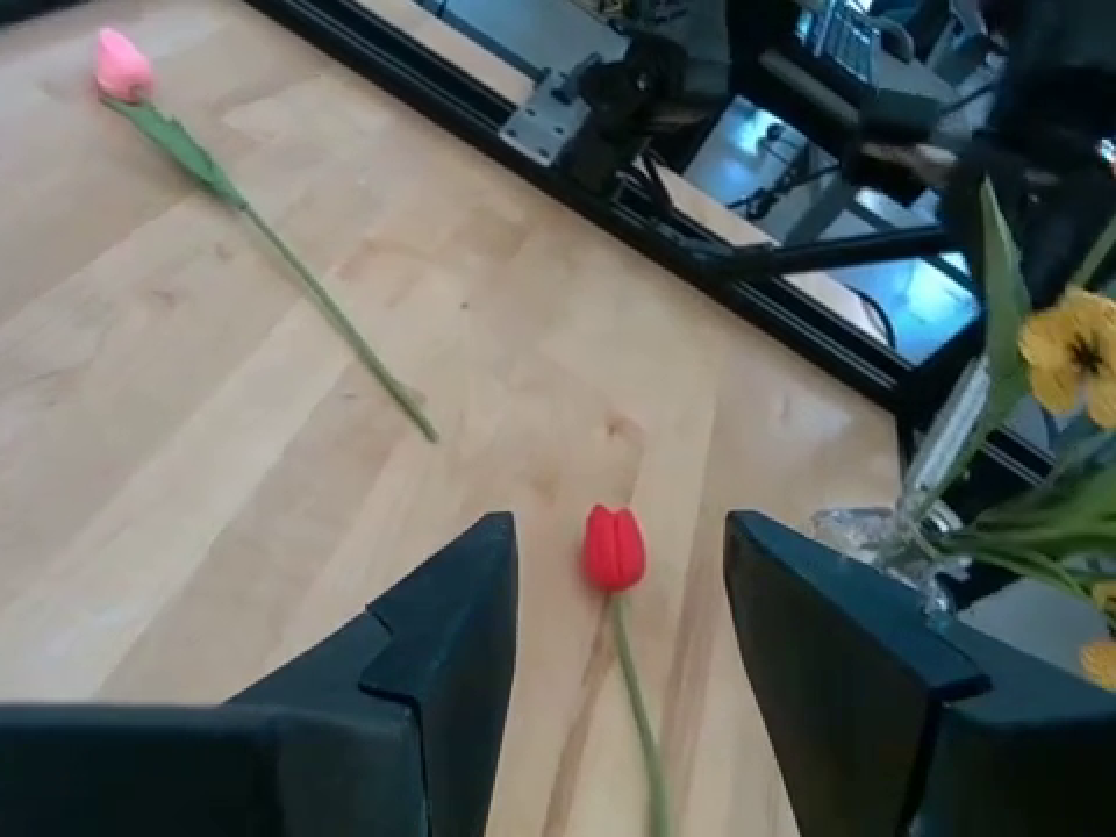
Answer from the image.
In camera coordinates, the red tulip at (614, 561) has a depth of 41cm.
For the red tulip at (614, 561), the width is 3cm.
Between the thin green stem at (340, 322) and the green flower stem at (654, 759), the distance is 30cm.
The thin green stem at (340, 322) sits 45cm from the camera.
